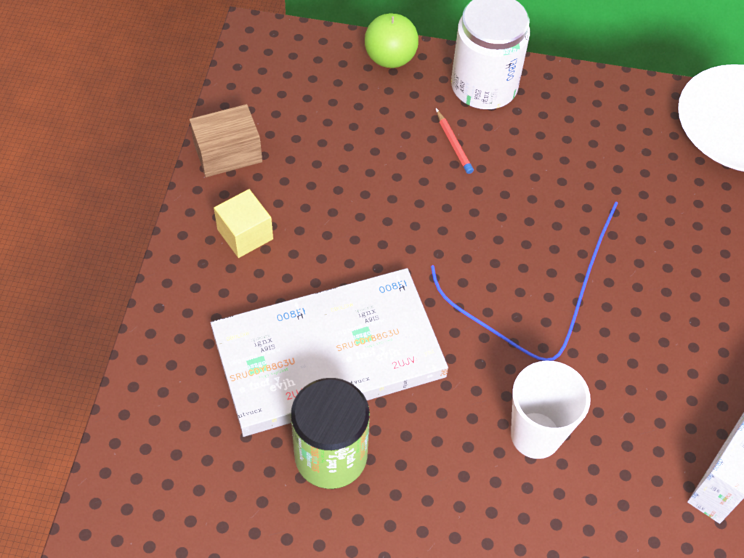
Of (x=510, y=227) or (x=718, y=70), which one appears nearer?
(x=510, y=227)

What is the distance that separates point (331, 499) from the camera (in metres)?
1.091

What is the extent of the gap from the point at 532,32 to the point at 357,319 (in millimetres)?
837

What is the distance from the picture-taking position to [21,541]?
2.009 m

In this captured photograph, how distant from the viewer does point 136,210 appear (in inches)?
94.20

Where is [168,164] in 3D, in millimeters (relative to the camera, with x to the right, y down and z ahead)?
(-459, -258, 2459)

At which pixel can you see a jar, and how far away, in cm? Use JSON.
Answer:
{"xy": [490, 52], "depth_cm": 126.6}

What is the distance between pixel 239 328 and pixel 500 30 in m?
0.456

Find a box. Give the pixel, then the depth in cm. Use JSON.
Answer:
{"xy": [328, 342], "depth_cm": 115.4}

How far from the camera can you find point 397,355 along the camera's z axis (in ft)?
3.768

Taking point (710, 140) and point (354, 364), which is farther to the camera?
point (710, 140)

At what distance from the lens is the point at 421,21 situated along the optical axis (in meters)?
1.839

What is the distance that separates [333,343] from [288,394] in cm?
7.5

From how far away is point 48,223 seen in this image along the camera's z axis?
2369 mm

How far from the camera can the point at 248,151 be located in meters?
1.278

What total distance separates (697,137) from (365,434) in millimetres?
593

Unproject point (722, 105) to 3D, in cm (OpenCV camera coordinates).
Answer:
(43.8, -21.6, 136.3)

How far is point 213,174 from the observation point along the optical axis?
129.1 cm

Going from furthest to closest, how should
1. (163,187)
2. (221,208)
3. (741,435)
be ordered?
(163,187) > (221,208) > (741,435)
